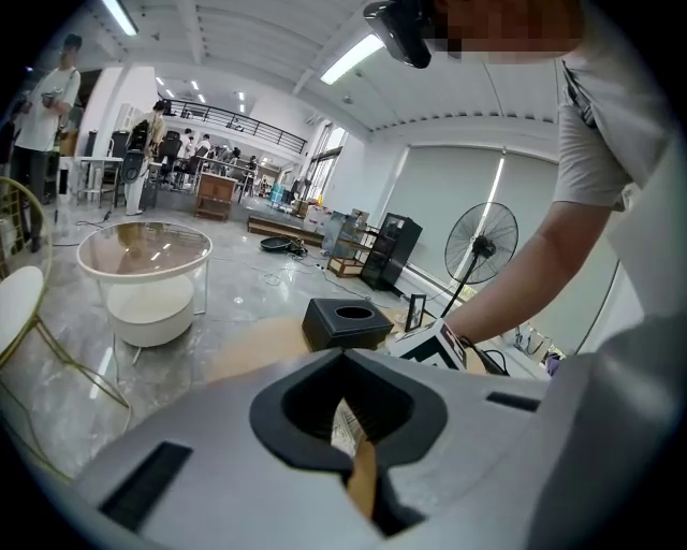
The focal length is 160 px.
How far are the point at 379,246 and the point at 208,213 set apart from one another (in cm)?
301.2

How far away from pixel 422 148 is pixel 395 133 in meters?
0.657

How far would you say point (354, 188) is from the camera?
3559 millimetres

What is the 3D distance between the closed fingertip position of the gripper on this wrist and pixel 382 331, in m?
0.344

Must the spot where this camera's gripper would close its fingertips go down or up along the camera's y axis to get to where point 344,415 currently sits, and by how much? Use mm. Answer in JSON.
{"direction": "down", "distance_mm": 219}

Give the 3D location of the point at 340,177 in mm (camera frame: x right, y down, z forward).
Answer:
(4, -2548, 4077)

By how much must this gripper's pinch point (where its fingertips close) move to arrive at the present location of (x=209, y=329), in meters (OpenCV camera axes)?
(-0.740, 0.274, 0.625)

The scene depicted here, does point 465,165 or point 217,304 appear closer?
point 217,304

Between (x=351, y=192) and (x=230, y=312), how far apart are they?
3592mm

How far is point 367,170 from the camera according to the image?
3254mm

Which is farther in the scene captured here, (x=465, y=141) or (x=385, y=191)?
(x=385, y=191)

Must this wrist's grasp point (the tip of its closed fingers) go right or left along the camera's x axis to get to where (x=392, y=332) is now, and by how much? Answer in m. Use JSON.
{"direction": "right", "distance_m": 0.187}

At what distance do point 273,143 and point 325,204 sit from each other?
3.666 metres

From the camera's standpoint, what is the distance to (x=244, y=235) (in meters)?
2.275

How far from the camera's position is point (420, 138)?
7.450 ft

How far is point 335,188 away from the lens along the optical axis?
4251mm

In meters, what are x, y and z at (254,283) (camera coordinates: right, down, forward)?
(-0.750, 0.106, 1.322)

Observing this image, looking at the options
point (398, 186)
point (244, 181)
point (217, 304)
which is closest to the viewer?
point (217, 304)

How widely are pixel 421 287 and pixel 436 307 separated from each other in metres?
0.346

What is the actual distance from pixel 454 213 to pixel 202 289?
2.974 m

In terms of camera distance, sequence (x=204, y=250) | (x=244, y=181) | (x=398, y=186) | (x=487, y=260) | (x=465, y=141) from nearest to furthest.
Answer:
(x=204, y=250) < (x=487, y=260) < (x=465, y=141) < (x=398, y=186) < (x=244, y=181)

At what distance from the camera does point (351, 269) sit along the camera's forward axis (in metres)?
2.298

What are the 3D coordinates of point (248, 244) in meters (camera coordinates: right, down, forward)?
(-1.269, -0.366, 2.047)

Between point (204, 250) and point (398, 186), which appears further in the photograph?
point (398, 186)

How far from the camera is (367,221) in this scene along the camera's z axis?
10.259ft

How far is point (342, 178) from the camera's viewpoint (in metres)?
3.996

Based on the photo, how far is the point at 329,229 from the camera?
3230 mm
